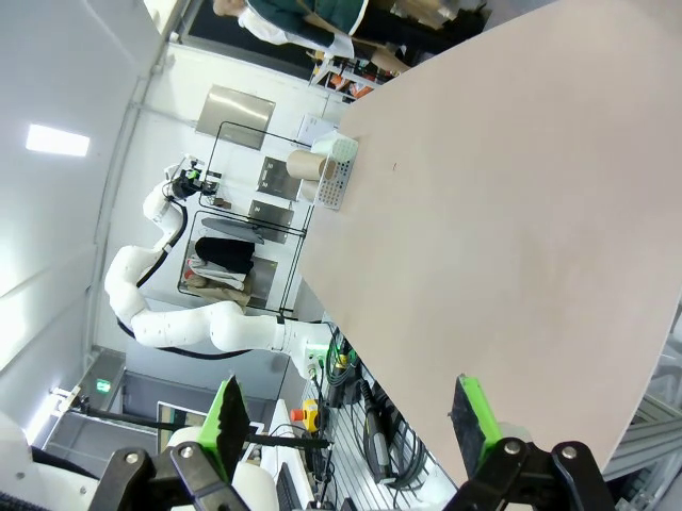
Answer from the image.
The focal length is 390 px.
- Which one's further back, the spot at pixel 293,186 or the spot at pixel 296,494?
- the spot at pixel 293,186
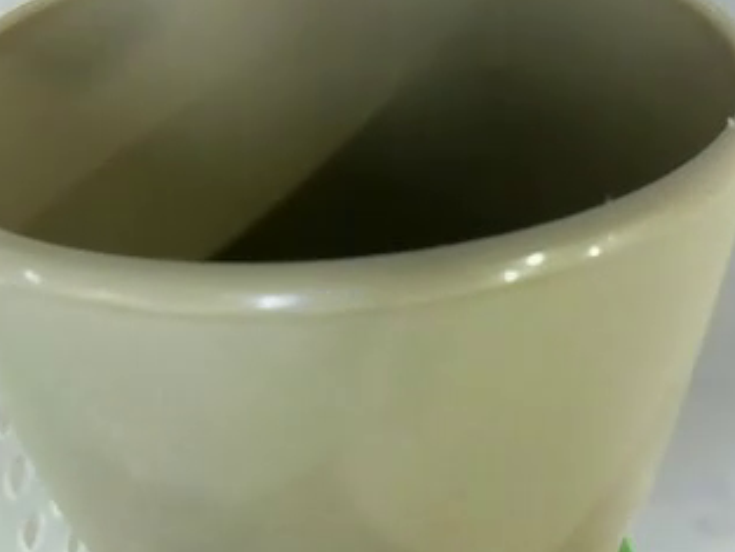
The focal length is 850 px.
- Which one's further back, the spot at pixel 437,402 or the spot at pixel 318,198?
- the spot at pixel 318,198
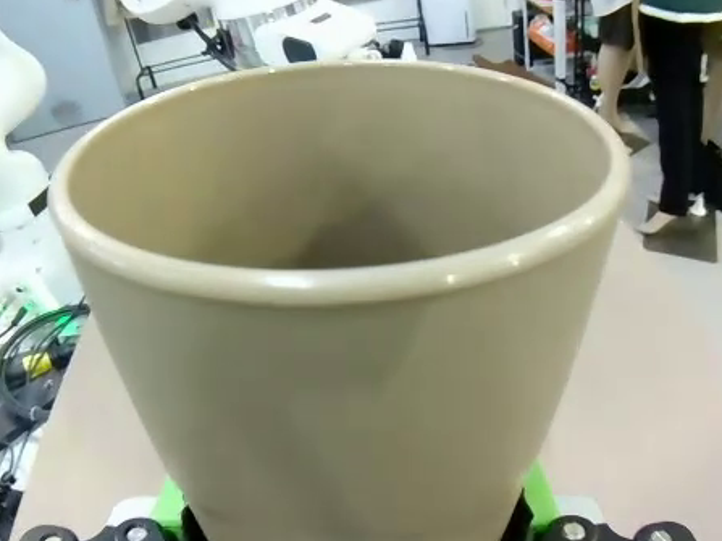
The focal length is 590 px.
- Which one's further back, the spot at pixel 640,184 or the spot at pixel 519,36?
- the spot at pixel 519,36
